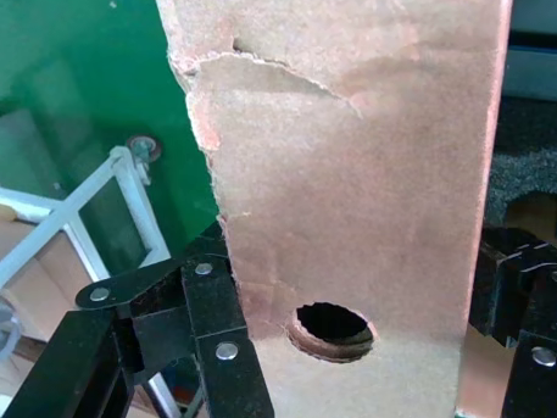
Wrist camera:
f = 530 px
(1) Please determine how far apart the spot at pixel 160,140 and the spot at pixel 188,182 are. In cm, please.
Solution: Approx. 15.6 cm.
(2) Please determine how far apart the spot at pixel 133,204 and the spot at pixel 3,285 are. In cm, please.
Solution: Approx. 45.1 cm.
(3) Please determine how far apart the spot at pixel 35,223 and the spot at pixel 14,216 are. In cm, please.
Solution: Approx. 6.6 cm.
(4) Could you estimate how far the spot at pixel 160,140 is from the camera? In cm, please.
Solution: Approx. 155.2 cm.
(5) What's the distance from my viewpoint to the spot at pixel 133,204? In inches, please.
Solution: Approx. 61.7 in.
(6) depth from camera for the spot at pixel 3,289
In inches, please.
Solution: Approx. 47.4 in.
